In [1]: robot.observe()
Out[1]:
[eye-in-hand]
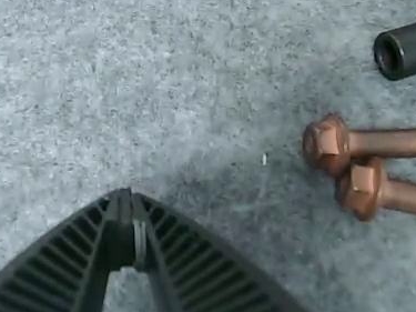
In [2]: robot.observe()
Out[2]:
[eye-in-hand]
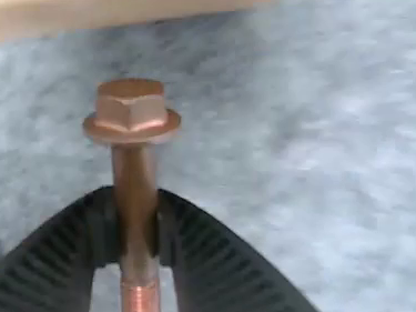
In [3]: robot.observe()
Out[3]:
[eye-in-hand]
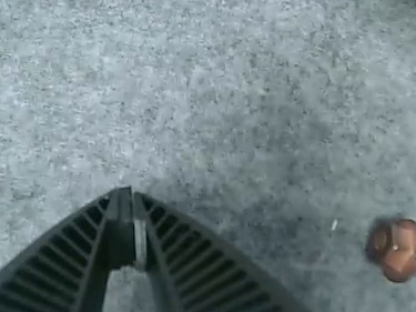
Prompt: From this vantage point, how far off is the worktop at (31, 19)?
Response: about 18.4 cm

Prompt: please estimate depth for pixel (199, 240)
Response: about 11.0 cm

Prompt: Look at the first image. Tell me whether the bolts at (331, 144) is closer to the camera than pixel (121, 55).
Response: yes

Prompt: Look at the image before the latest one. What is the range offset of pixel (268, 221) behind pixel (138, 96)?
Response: about 7.5 cm

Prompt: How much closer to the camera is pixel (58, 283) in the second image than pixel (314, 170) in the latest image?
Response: 9.3 cm

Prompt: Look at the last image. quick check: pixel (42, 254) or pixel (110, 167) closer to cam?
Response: pixel (42, 254)

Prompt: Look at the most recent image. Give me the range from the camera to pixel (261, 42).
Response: about 19.9 cm

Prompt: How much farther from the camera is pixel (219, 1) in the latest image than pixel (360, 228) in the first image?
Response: 3.3 cm

